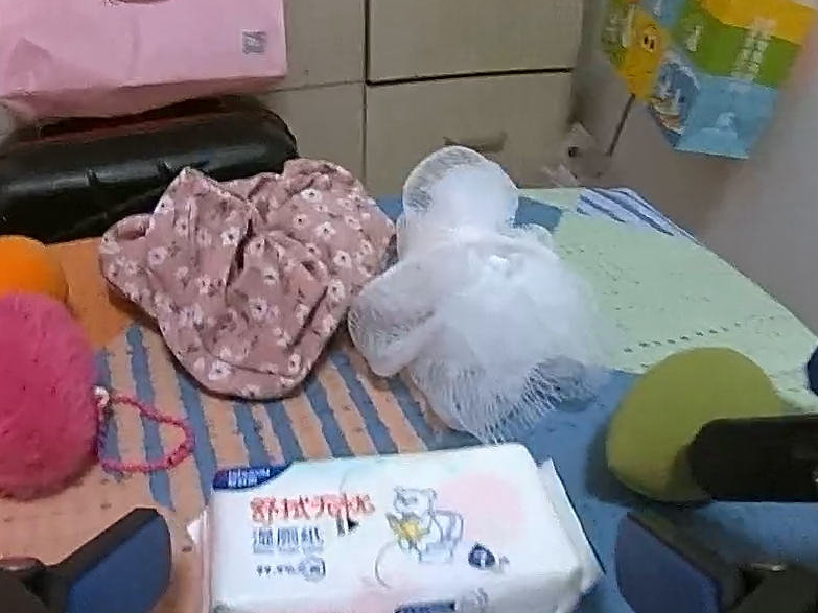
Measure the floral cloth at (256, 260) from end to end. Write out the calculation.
Actual span ≈ 7.1 cm
Edge pixels: (178, 175), (330, 340)
Apparent span = √((330 − 178)² + (340 − 175)²) = 224 px
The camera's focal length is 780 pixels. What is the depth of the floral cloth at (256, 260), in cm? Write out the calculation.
Depth = focal length × actual span ÷ apparent span = 780 × 7.1 ÷ 224 = 24.7 cm
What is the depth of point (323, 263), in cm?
24.1
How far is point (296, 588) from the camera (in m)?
0.155
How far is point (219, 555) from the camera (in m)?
0.161
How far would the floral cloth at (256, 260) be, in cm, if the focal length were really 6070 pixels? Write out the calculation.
Depth = focal length × actual span ÷ apparent span = 6070 × 7.1 ÷ 224 = 192.4 cm
